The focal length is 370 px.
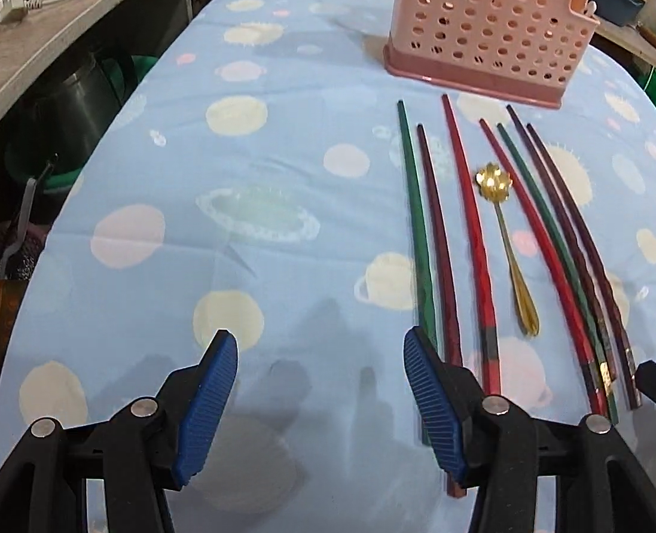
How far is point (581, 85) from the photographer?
0.33 metres

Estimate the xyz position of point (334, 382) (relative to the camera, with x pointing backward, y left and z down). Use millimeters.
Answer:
(-164, -3, 54)

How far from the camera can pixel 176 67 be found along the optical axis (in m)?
0.28

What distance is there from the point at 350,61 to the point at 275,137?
0.408ft

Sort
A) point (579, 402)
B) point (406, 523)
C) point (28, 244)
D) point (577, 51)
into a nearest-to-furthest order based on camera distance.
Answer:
point (406, 523) < point (579, 402) < point (577, 51) < point (28, 244)

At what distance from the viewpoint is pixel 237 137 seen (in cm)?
23.4

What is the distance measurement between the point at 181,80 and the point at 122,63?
1.145ft

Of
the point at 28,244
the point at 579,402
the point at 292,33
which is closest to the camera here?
the point at 579,402

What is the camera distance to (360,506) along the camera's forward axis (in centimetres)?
13.7

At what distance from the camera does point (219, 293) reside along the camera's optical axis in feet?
0.59

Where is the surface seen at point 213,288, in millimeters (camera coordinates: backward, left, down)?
(-181, 58, 11)

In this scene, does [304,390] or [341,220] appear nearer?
[304,390]

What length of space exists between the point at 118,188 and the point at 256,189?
9.3 cm

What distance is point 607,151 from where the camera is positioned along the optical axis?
0.869 ft

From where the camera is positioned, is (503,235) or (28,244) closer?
(503,235)

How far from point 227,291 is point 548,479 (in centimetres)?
19.5

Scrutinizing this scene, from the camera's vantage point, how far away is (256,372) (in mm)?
163

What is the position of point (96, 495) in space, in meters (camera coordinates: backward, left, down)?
(-0.124, 0.108, 0.112)

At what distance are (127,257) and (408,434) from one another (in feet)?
0.57

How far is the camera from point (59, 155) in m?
0.41

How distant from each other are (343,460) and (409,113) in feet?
0.78

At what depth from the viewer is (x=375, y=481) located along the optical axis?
0.14 meters

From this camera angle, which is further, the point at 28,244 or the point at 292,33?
the point at 28,244
